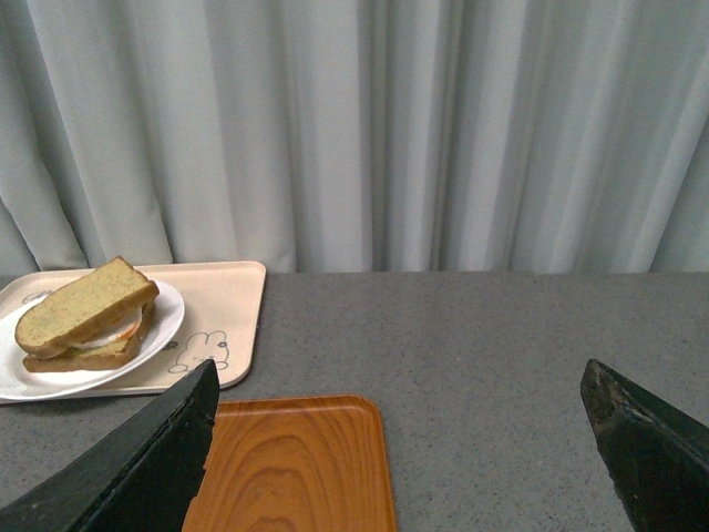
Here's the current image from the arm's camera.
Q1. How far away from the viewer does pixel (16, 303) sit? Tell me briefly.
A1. Roughly 631 mm.

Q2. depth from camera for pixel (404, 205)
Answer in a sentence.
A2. I'd say 668 mm.

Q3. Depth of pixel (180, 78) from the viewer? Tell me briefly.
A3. Looks like 548 mm.

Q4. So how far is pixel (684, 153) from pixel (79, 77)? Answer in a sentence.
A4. They're about 801 mm apart.

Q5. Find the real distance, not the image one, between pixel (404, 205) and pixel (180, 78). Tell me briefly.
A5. About 348 mm, straight-line.

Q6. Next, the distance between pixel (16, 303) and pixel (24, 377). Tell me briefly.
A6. 189 mm

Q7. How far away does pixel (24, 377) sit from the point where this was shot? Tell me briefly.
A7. Looks like 499 mm.

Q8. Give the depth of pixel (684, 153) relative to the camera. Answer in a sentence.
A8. It's 608 mm away.

